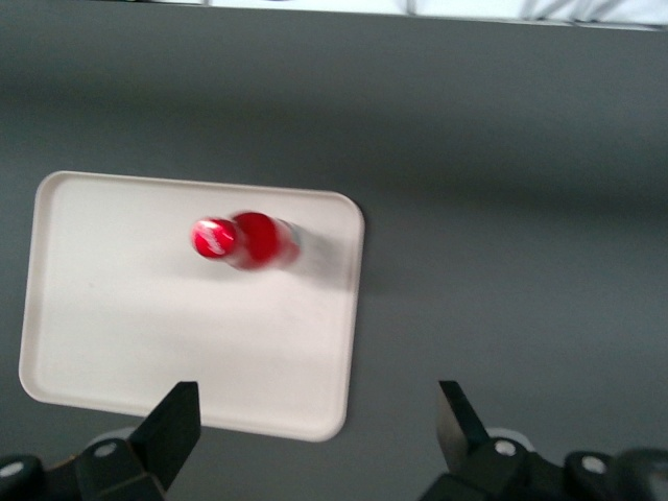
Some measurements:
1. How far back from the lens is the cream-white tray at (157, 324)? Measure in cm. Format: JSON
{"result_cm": 45.4}
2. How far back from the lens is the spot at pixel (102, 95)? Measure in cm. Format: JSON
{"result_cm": 46.5}
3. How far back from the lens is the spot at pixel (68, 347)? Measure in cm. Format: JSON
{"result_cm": 46.0}
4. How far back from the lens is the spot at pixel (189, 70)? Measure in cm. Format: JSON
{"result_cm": 45.9}
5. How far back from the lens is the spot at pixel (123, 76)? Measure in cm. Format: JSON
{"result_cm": 46.4}
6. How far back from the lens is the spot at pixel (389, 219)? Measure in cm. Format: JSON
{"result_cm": 44.0}
